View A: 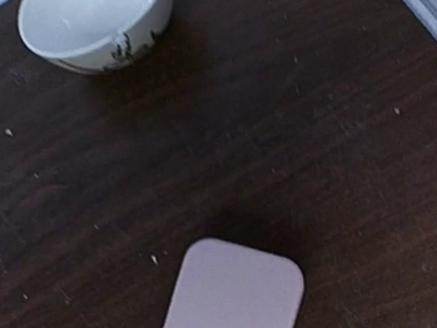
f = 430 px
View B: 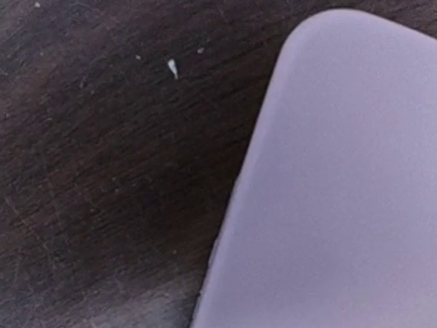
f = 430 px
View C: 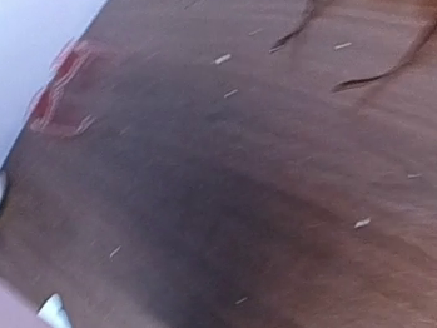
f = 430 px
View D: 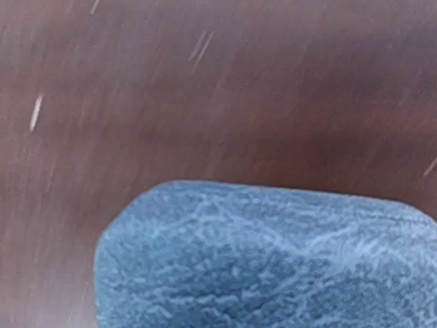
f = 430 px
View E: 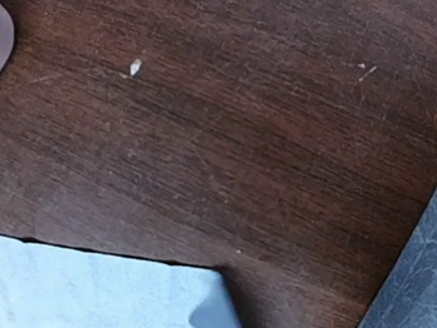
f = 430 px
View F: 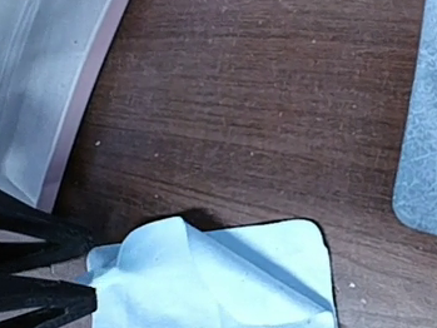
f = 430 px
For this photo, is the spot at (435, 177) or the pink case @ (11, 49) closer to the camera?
spot at (435, 177)
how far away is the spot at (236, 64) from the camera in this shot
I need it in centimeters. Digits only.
18.5
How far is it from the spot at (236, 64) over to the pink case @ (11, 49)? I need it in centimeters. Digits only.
15.6
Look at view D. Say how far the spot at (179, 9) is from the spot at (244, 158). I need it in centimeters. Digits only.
6.5
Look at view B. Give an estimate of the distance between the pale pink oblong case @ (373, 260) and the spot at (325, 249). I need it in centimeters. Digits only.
1.1
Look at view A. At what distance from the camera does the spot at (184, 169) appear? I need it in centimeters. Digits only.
28.3
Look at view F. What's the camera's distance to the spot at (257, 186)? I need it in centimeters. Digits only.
17.8
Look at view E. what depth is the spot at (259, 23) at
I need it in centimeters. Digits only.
13.0
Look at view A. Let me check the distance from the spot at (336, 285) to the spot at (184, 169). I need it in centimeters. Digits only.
12.3
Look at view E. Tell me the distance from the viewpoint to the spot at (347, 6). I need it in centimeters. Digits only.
12.6
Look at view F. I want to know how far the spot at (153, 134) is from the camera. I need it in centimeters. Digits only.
20.7
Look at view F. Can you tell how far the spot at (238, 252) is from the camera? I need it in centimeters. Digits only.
18.2
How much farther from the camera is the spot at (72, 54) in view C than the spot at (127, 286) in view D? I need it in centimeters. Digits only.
61.4
